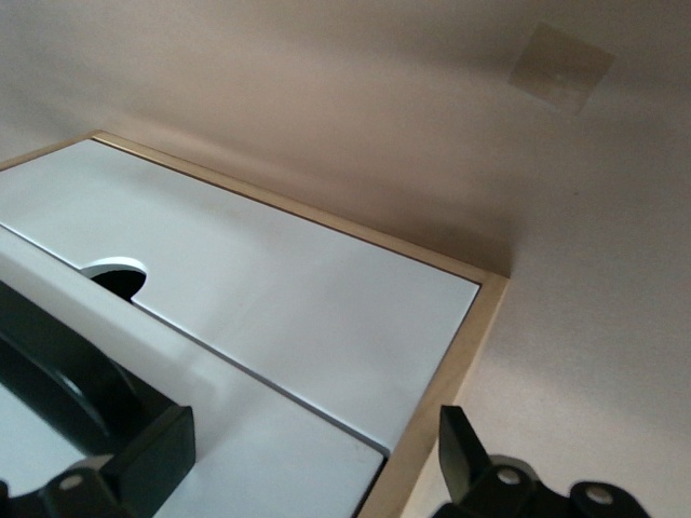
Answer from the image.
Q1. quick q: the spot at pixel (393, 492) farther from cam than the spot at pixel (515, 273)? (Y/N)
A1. N

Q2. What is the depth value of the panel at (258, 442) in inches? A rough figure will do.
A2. It's roughly 6 inches from the lens.

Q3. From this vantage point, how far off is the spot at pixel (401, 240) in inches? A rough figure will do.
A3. Roughly 9 inches.

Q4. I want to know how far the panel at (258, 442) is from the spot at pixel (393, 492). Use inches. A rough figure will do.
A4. approx 2 inches

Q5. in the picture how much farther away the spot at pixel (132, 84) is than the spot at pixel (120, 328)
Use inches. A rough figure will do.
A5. Close to 4 inches.

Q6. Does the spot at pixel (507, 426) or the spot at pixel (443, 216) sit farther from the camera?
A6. I think the spot at pixel (507, 426).

